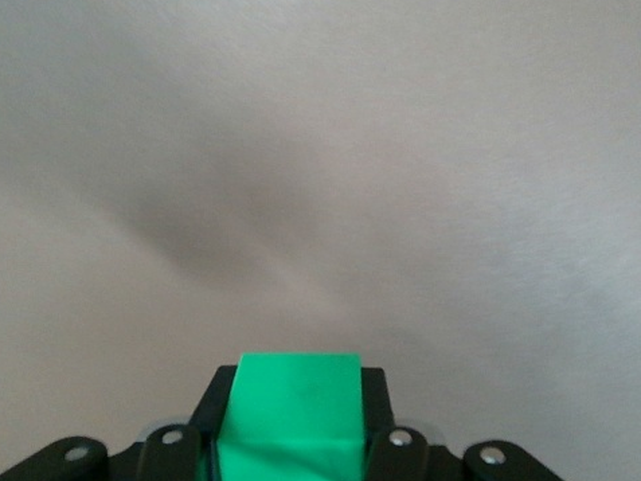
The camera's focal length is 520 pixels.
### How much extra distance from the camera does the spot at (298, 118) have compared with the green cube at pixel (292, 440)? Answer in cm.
About 8.9cm.

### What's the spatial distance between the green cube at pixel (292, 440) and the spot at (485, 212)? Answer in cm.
About 13.6cm.

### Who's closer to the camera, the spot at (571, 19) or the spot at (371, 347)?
The spot at (571, 19).

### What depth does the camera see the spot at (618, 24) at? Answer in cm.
About 20.0cm.

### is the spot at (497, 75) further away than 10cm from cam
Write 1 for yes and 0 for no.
1

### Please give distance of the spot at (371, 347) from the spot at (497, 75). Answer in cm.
About 13.1cm.

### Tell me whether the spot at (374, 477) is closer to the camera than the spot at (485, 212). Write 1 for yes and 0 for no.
1

